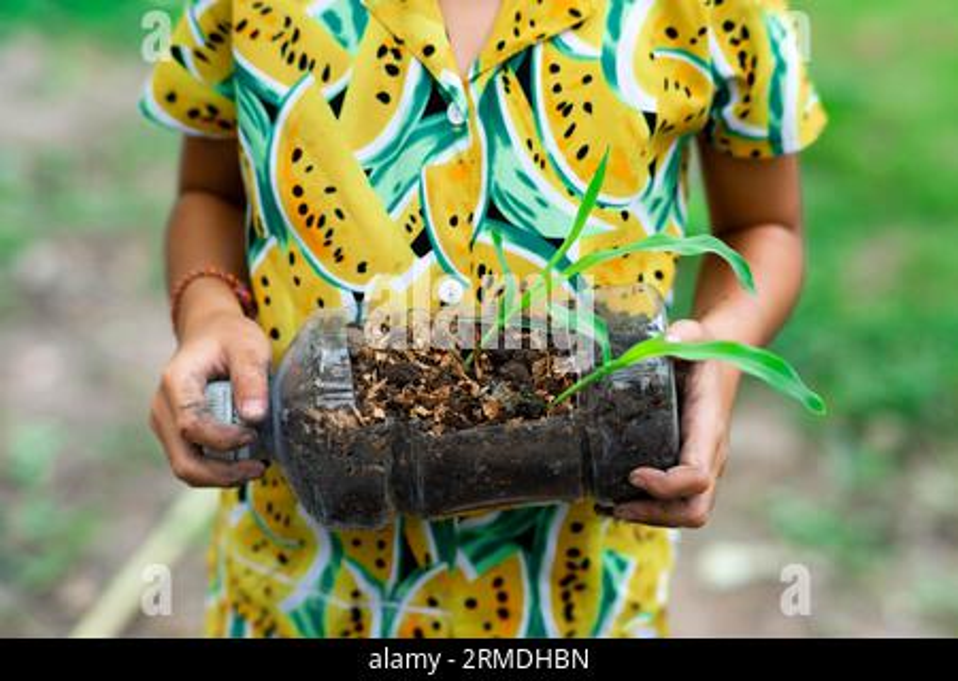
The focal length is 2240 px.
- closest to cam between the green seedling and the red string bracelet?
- That would be the green seedling.
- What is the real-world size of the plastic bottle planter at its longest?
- 0.25 meters or so.
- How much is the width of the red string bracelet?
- I'd estimate 0.05 meters.
